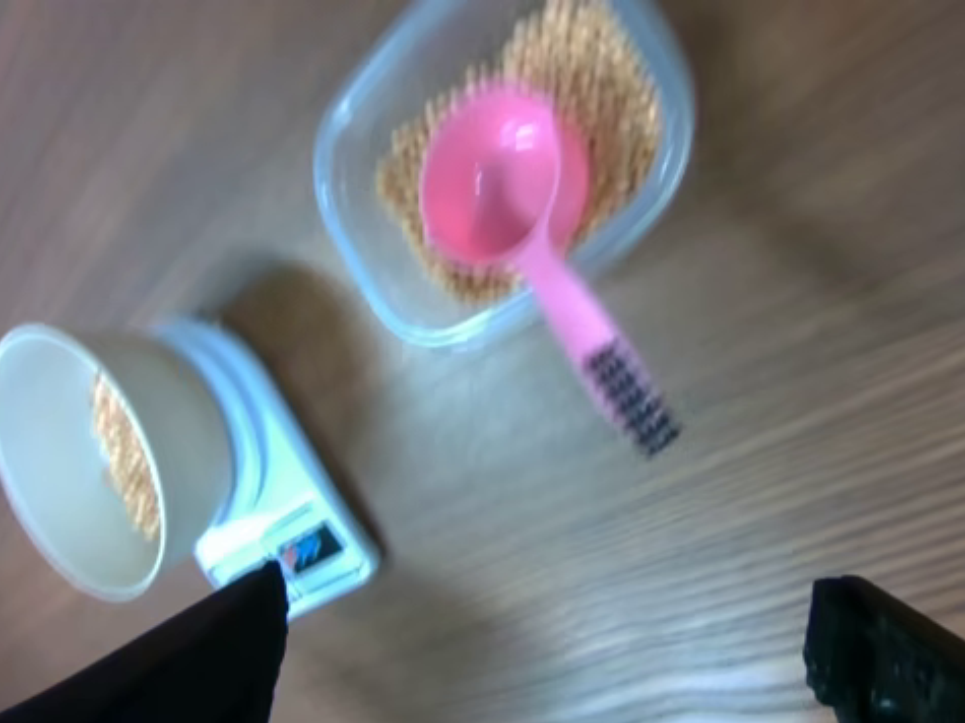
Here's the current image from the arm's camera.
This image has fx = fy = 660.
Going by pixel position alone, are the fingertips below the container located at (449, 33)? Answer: Yes.
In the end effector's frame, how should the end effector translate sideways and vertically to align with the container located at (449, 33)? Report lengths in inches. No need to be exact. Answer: Shift 2 inches left and 3 inches up.
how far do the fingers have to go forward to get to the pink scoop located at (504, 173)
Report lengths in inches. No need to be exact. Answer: 9 inches forward.
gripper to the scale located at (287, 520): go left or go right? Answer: Confirmed: left.
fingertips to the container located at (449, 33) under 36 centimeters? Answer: Yes
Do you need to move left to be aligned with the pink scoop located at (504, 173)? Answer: Yes
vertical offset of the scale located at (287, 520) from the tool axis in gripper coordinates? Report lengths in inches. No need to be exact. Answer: You'd move 8 inches down.
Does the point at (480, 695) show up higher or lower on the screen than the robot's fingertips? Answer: In the shot, the point at (480, 695) appears lower than the robot's fingertips.
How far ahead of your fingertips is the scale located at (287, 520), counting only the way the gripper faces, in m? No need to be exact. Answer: Roughly 0.28 meters ahead of the tips.
